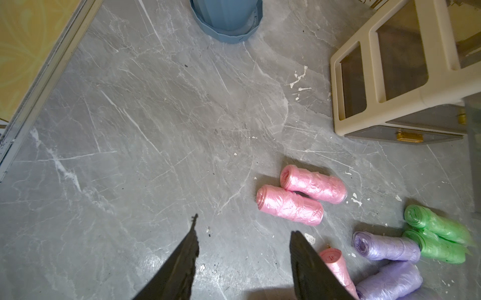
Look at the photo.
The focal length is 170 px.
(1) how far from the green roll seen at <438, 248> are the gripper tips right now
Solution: The separation between the fingertips and the green roll seen at <438, 248> measures 15.9 inches.
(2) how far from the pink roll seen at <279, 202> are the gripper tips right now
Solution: The separation between the fingertips and the pink roll seen at <279, 202> measures 6.4 inches.
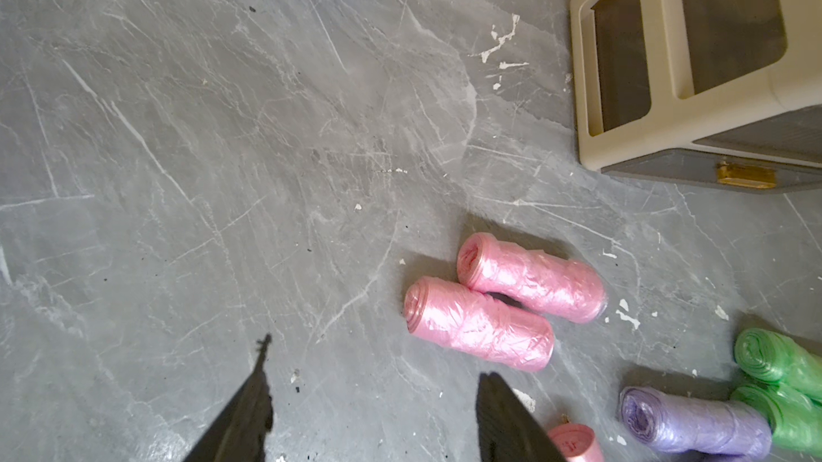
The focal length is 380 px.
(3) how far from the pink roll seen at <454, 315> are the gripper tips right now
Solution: The separation between the fingertips and the pink roll seen at <454, 315> measures 6.4 inches.
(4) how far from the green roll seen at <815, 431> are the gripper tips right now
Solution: The separation between the fingertips and the green roll seen at <815, 431> measures 16.0 inches.
